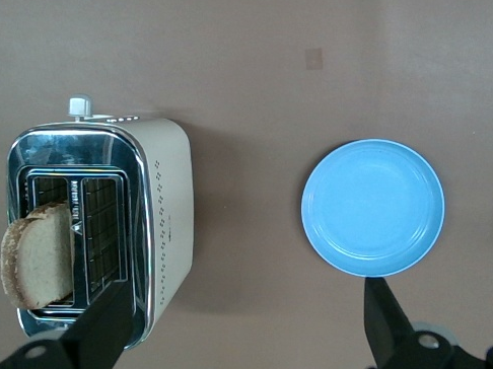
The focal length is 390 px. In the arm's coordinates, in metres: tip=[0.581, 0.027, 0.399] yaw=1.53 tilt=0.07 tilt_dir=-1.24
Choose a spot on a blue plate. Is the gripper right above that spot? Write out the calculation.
Blue plate: pixel (373, 207)
Going straight down, the gripper lands at: (288, 150)
Offset right in the image ≈ 0.121 m
Offset up in the image ≈ -0.083 m
Image right, in the arm's axes = (cos(yaw), sin(yaw)) = (cos(1.53), sin(1.53)) = (0.041, 0.999)
Image up, in the arm's axes = (-sin(yaw), cos(yaw)) = (-0.999, 0.041)
Move = offset right * image right + offset up * image up = 0.121 * (0.041, 0.999) + (-0.083) * (-0.999, 0.041) = (0.088, 0.117) m
Target = tip + move = (0.581, 0.027) + (0.088, 0.117) = (0.669, 0.144) m
Distance to move = sqrt(0.088^2 + 0.117^2) = 0.146 m
Lined up (within 0.02 m)? 0.146 >= 0.02, so no
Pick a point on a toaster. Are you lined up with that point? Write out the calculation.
Toaster: pixel (100, 226)
Going straight down, the gripper lands at: (288, 150)
Offset right in the image ≈ -0.208 m
Offset up in the image ≈ -0.065 m
Image right, in the arm's axes = (cos(yaw), sin(yaw)) = (cos(1.53), sin(1.53)) = (0.041, 0.999)
Image up, in the arm's axes = (-sin(yaw), cos(yaw)) = (-0.999, 0.041)
Move = offset right * image right + offset up * image up = -0.208 * (0.041, 0.999) + (-0.065) * (-0.999, 0.041) = (0.056, -0.210) m
Target = tip + move = (0.581, 0.027) + (0.056, -0.210) = (0.637, -0.183) m
Distance to move = sqrt(0.056^2 + (-0.210)^2) = 0.217 m
Lined up (within 0.02 m)? 0.217 >= 0.02, so no
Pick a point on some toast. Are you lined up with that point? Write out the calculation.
Toast: pixel (38, 257)
Going straight down, the gripper lands at: (288, 150)
Offset right in the image ≈ -0.242 m
Offset up in the image ≈ -0.077 m
Image right, in the arm's axes = (cos(yaw), sin(yaw)) = (cos(1.53), sin(1.53)) = (0.041, 0.999)
Image up, in the arm's axes = (-sin(yaw), cos(yaw)) = (-0.999, 0.041)
Move = offset right * image right + offset up * image up = -0.242 * (0.041, 0.999) + (-0.077) * (-0.999, 0.041) = (0.067, -0.245) m
Target = tip + move = (0.581, 0.027) + (0.067, -0.245) = (0.648, -0.218) m
Distance to move = sqrt(0.067^2 + (-0.245)^2) = 0.254 m
Lined up (within 0.02 m)? 0.254 >= 0.02, so no
